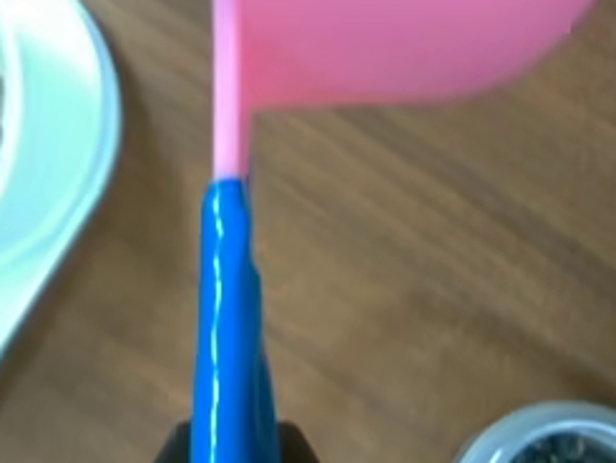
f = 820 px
measured depth of the spot at <169, 164> = 36.2 centimetres.
the spot at <468, 330> depth estimate = 37.8 centimetres.
camera range to the spot at <614, 220> = 39.0 centimetres.
